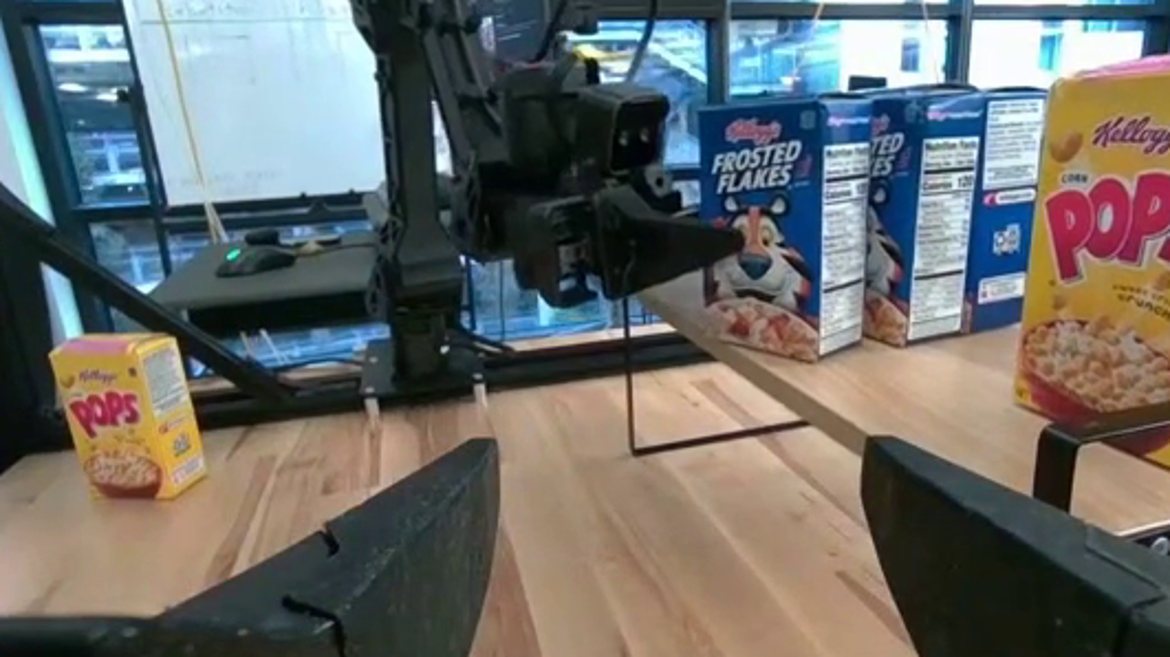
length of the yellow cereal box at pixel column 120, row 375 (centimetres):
12.9
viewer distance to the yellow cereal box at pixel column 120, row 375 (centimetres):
52.2
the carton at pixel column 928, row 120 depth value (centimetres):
32.5
